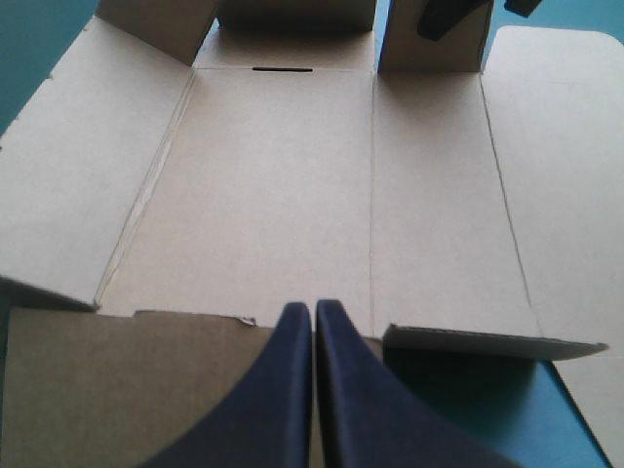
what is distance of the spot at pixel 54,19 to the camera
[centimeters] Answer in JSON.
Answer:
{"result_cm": 55.2}
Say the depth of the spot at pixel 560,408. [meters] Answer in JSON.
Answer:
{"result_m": 0.264}
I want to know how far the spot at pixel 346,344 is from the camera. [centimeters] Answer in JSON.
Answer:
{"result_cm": 9.3}
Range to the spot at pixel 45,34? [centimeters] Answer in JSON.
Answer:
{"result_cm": 53.1}
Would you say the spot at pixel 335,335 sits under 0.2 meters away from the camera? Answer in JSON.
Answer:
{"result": true}
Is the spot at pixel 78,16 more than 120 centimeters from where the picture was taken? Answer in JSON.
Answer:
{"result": false}
